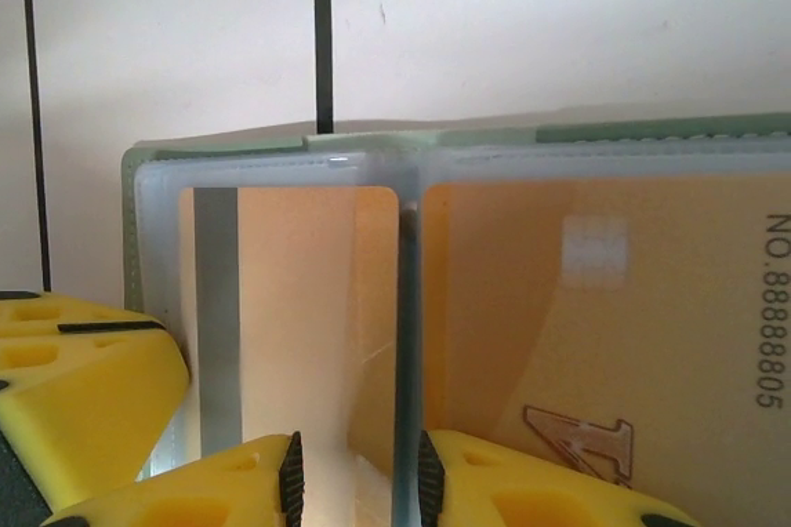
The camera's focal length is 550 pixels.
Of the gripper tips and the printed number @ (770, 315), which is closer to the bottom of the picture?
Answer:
The gripper tips
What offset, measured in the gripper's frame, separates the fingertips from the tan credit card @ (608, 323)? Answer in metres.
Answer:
Right: 0.03 m / up: 0.03 m / back: 0.01 m
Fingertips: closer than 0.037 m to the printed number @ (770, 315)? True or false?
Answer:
False
